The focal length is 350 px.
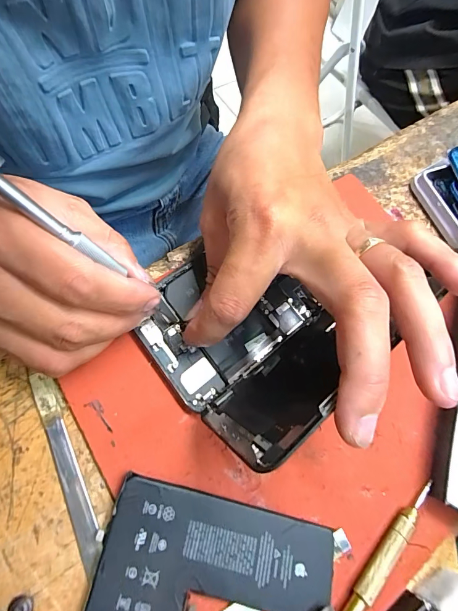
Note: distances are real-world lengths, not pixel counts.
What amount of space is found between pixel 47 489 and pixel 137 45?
28.6 centimetres

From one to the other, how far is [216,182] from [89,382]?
13.2cm

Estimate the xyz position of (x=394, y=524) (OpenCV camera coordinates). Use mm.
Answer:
(84, 109, 204)

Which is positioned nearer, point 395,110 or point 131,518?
point 131,518

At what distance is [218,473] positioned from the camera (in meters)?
0.198

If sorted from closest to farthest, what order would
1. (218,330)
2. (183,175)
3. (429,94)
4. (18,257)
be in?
(18,257) → (218,330) → (183,175) → (429,94)

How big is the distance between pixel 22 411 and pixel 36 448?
0.020m

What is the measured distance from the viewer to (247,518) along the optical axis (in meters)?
0.188

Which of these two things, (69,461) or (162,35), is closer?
(69,461)

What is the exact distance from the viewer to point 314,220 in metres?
0.162

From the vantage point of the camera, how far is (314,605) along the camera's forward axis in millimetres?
182

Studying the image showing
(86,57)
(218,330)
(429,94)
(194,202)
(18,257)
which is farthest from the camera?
(429,94)

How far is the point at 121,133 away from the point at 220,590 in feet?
0.999

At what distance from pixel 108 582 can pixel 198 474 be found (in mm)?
58

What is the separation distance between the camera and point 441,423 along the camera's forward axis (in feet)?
0.721

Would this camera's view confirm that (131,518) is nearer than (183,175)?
Yes

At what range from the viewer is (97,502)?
0.186 metres

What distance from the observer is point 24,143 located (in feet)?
0.749

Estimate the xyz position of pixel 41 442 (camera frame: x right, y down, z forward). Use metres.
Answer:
(-0.100, 0.070, 0.188)

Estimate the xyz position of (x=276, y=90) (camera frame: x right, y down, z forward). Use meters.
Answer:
(0.029, -0.135, 0.202)

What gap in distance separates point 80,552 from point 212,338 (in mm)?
118

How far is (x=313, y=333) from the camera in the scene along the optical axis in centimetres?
23.2

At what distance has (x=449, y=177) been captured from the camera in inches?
11.15
